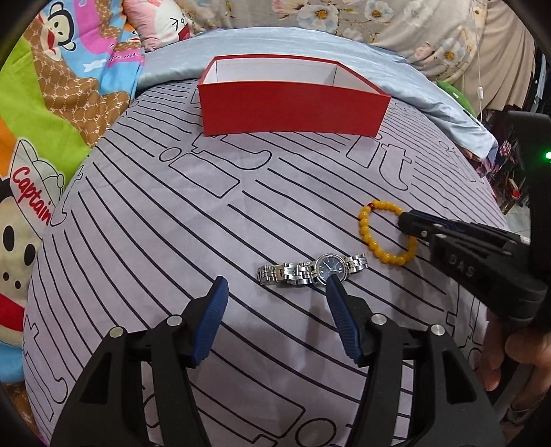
Input: how far away is the silver watch near <310, 270> from the camera in this shot
Output: 13.6 cm.
Input: does the spot at <351, 258> exceed 30 cm in distance from the camera
(Y/N)
Output: N.
Input: quick q: the spot at <300, 111> under 40 cm from the cam? (Y/N)
Output: Y.
Input: distance from the spot at <351, 258> to the silver watch near <310, 270>?
Output: 3.5 cm.
Input: What is the distance between the camera and the spot at <411, 148>?
Output: 25.4 cm.
Input: How far back from the lens is the spot at <152, 285>?
Output: 12.6 cm.
Input: What's the distance to the spot at <281, 330> from the camera position?
Output: 11.9 cm.
